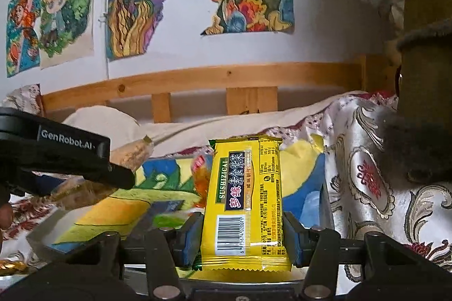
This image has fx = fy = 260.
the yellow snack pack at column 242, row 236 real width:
2 inches.
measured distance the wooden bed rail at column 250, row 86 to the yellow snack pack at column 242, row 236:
19 inches.
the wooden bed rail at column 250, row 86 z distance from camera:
23 inches.
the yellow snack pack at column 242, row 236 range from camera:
5 inches.
